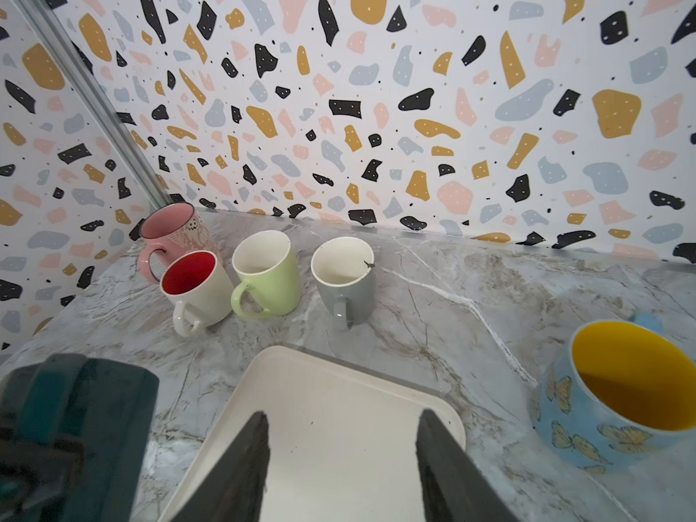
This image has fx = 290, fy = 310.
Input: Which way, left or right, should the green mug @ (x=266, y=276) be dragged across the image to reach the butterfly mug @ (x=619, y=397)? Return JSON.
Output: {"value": "right"}
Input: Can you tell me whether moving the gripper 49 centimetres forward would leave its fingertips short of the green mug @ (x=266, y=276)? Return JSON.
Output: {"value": false}
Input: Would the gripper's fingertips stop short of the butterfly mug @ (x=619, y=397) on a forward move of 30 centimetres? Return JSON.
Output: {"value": false}
